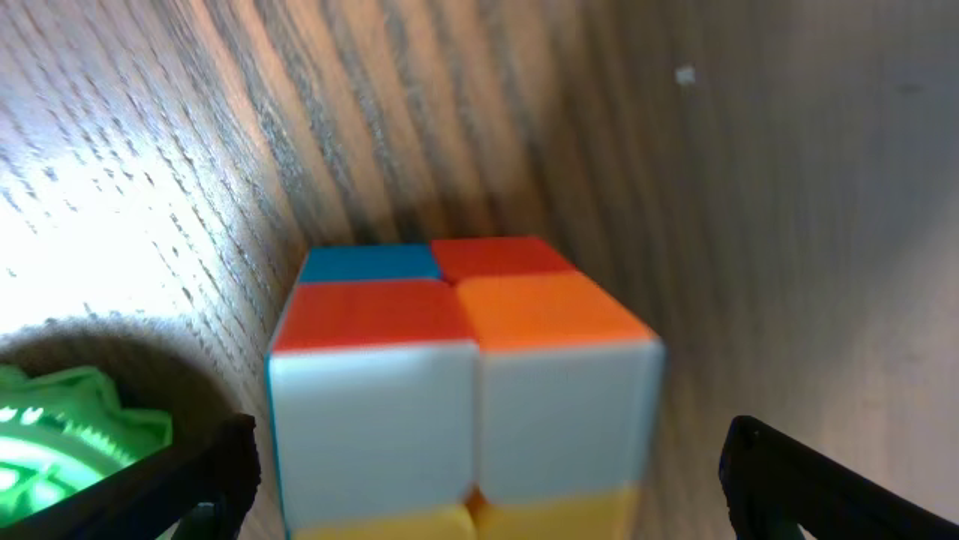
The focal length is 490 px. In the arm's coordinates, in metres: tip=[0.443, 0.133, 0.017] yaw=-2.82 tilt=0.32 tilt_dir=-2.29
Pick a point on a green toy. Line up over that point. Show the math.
Green toy: pixel (75, 437)
Going straight down, the gripper lands at: (450, 380)
Gap right in the picture ≈ -0.068 m
Gap up in the picture ≈ 0.008 m (measured parallel to the ground, though from here the point appears below the landing spot)
Picture right, in the arm's axes = (cos(yaw), sin(yaw)) = (cos(-2.82), sin(-2.82)) = (-0.949, -0.316)
Picture up, in the arm's axes = (-sin(yaw), cos(yaw)) = (0.316, -0.949)
Move = gap right * picture right + gap up * picture up = -0.068 * (-0.949, -0.316) + 0.008 * (0.316, -0.949) = (0.067, 0.014) m
Goal = tip + move = (0.443, 0.133) + (0.067, 0.014) = (0.510, 0.147) m
Length of the move = sqrt(0.067^2 + 0.014^2) = 0.068 m
Lined up already (within 0.02 m)? 0.068 >= 0.02, so no
